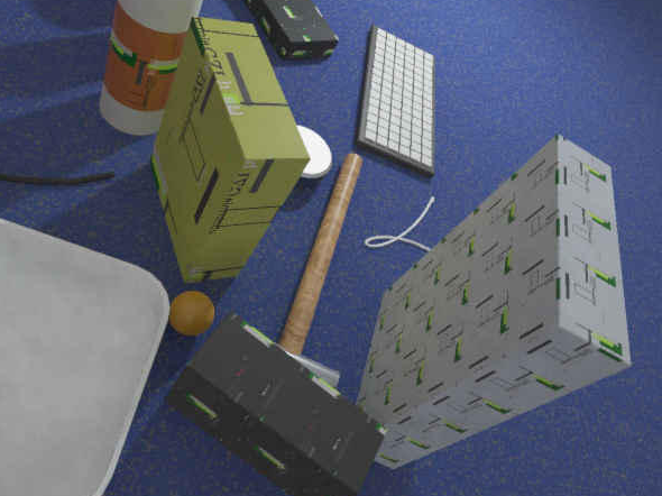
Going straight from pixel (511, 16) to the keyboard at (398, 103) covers 23.3 in.
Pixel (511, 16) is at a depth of 50.6 in.
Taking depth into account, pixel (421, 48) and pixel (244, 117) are 26.8 in apart.
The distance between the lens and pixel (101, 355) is 20.0 in.
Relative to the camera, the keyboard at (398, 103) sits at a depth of 34.7 in.
